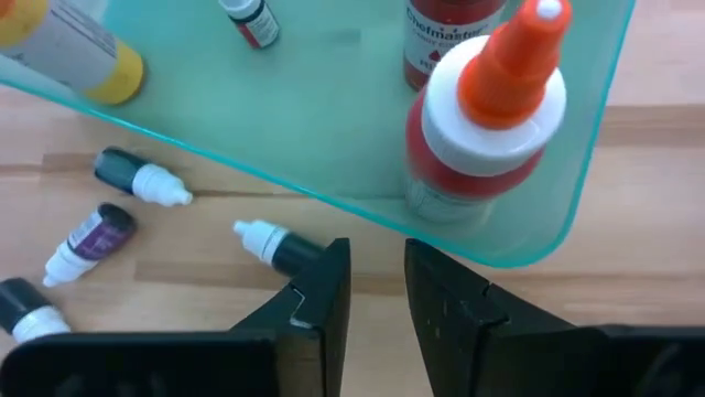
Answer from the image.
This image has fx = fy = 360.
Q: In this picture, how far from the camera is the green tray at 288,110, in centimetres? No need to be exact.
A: 18 centimetres
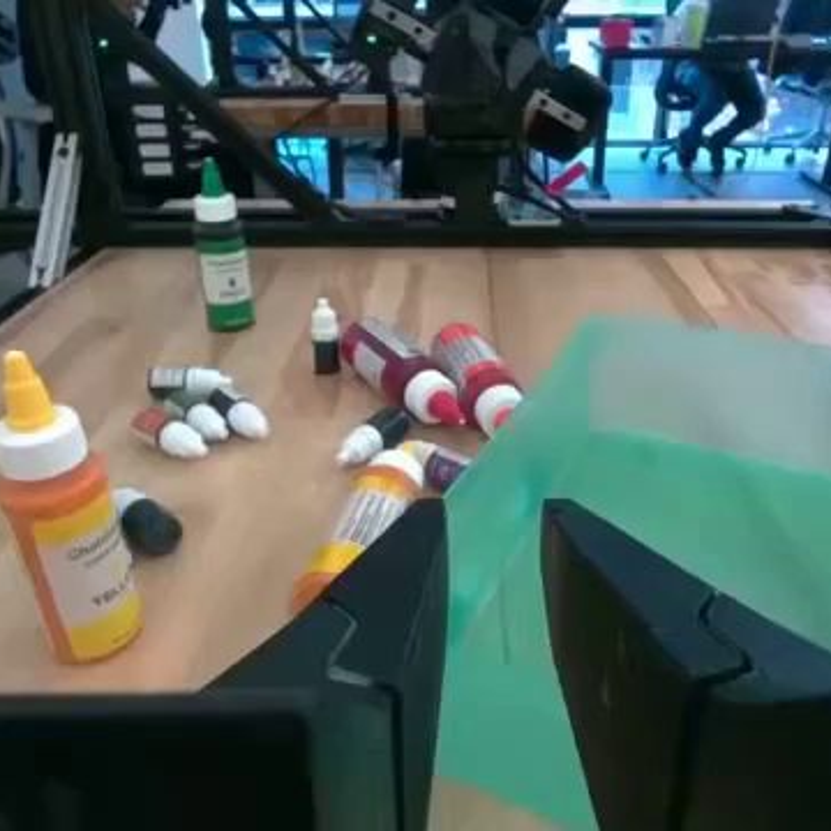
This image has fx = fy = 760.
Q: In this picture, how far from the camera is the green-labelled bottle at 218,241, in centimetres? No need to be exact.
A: 52 centimetres
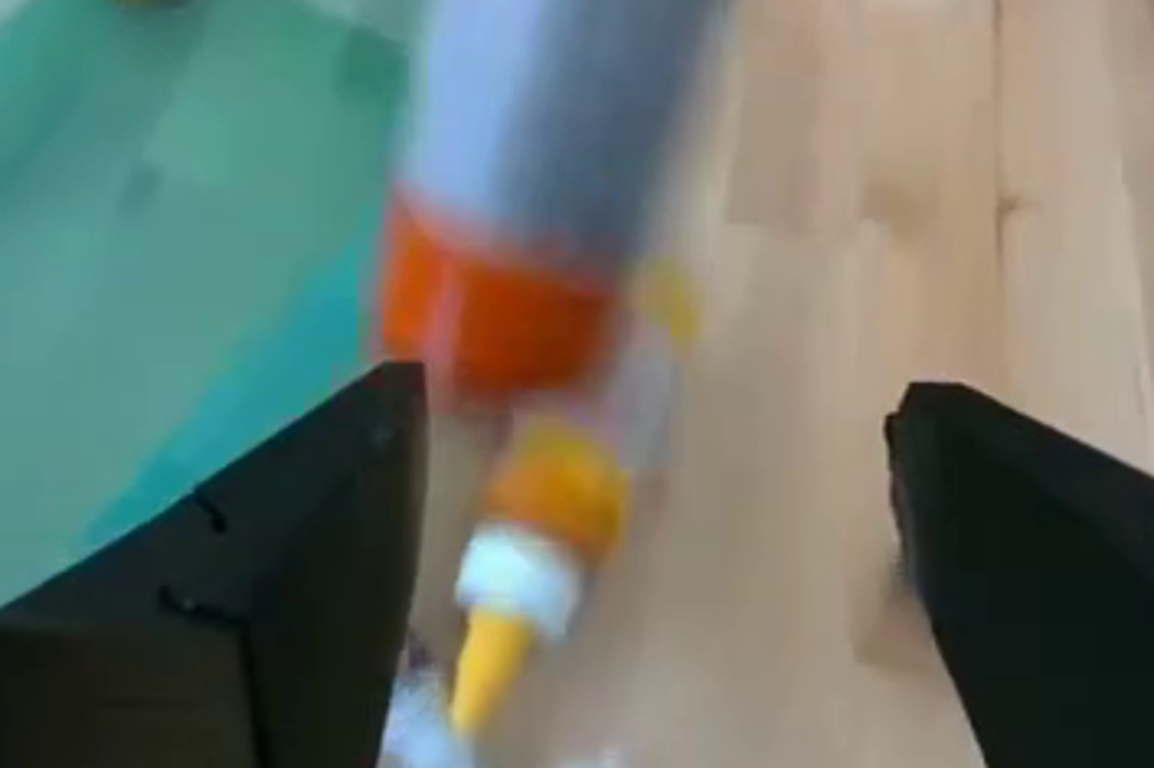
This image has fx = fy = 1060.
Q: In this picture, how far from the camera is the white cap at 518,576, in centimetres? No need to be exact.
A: 23 centimetres
